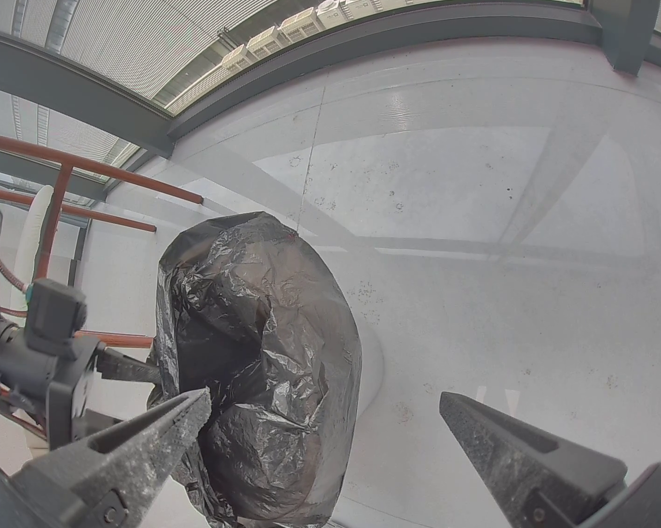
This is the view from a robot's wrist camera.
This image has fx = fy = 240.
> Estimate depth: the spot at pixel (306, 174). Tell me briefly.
Looks like 48.8 cm.
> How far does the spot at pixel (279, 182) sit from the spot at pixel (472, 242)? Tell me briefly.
Somewhere around 40.7 cm.
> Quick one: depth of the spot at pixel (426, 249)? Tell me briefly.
It's 34.9 cm away.
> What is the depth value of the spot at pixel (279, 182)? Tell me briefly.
I'd estimate 52.3 cm.
